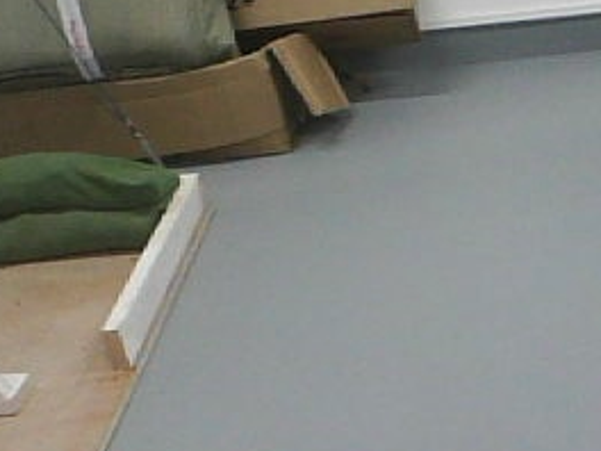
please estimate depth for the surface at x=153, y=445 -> 1.75m.
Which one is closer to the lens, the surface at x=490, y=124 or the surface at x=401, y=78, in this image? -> The surface at x=490, y=124.
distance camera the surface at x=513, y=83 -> 2.99m.
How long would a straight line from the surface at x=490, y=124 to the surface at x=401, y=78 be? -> 0.49m.
